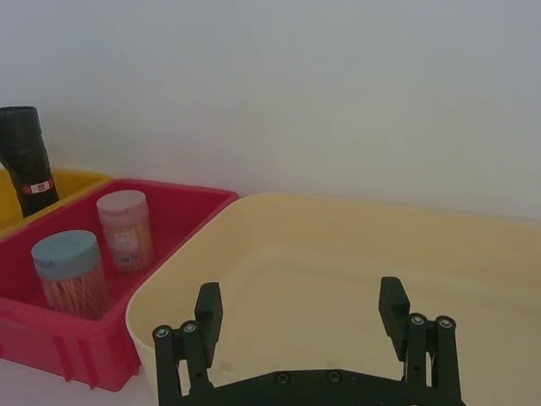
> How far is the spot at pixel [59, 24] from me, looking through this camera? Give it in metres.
0.455 metres
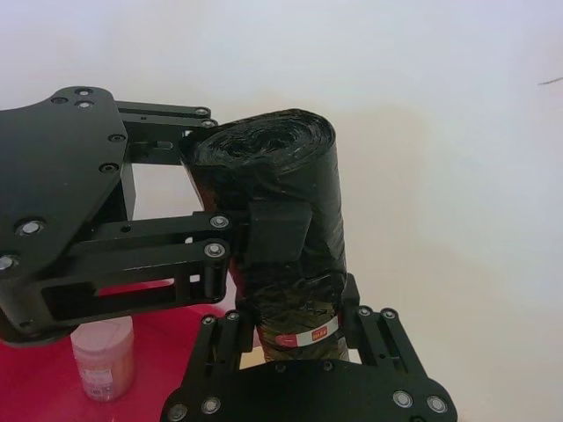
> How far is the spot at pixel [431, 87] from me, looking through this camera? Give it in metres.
0.200 metres
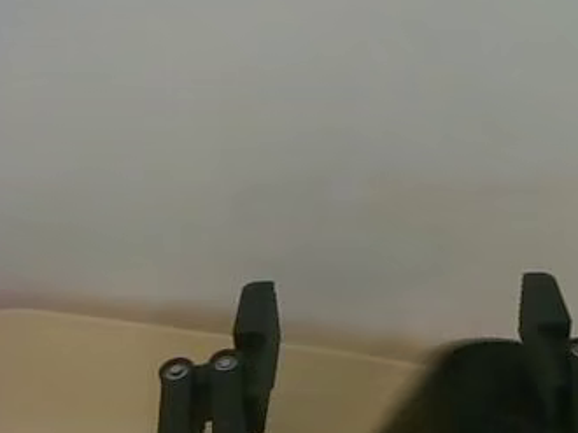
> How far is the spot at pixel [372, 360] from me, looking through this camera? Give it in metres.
0.282 metres
